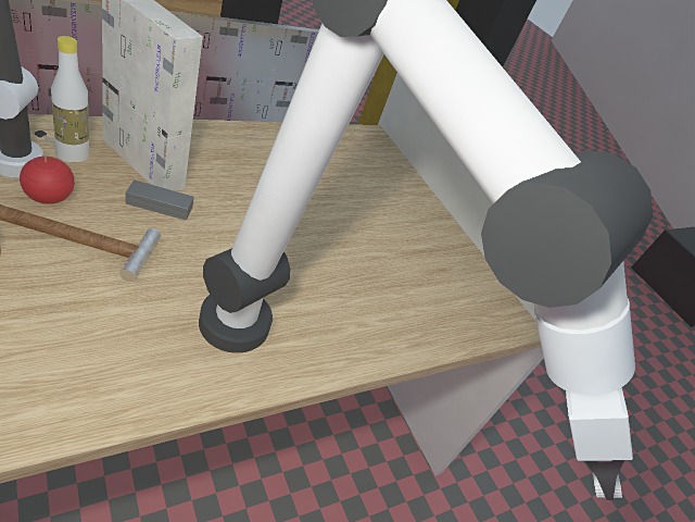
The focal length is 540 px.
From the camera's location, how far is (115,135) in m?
1.090

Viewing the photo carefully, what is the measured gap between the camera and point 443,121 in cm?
42.2

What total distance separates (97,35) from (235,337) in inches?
37.67

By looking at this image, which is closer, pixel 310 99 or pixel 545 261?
pixel 545 261

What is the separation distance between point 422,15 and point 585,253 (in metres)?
0.229

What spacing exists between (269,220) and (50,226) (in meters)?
0.448

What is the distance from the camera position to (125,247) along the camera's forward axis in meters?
0.906

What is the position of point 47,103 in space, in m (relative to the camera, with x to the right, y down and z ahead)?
(-0.780, -0.407, 1.405)

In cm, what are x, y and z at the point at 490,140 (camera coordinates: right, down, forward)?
(10.3, -8.7, 39.0)

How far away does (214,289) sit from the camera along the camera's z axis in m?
0.791

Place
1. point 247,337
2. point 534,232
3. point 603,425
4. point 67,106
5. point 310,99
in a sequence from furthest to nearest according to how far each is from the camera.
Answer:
point 67,106 > point 247,337 > point 310,99 > point 603,425 > point 534,232

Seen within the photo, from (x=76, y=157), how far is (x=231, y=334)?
0.519 metres

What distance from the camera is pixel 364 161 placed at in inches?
54.24

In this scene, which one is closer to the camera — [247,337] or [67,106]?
[247,337]

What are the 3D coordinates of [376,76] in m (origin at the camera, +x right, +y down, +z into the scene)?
(0.137, -0.876, 2.576)

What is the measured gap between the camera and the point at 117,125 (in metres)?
1.071

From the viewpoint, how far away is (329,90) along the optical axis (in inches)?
21.22

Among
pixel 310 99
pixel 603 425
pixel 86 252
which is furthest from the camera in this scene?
pixel 86 252

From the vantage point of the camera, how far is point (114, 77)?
39.88 inches

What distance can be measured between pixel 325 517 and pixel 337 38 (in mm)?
1157

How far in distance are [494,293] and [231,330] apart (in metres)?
0.584

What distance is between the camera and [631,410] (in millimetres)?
1884

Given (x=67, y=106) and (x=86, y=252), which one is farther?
(x=67, y=106)
